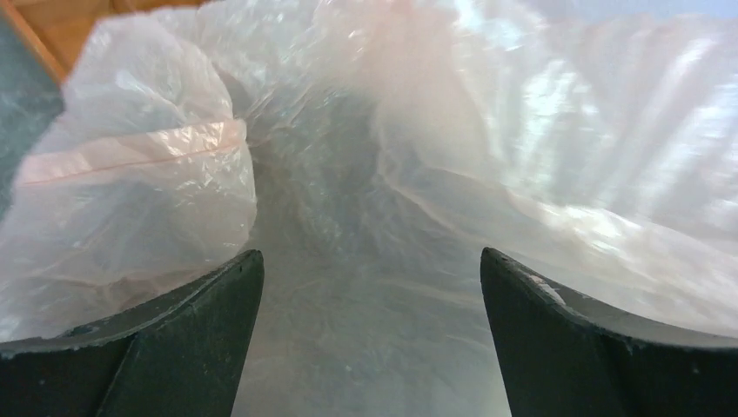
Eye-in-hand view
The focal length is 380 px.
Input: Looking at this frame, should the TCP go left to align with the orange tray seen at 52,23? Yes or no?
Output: Yes
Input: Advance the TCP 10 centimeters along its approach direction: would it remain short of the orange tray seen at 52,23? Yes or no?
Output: Yes
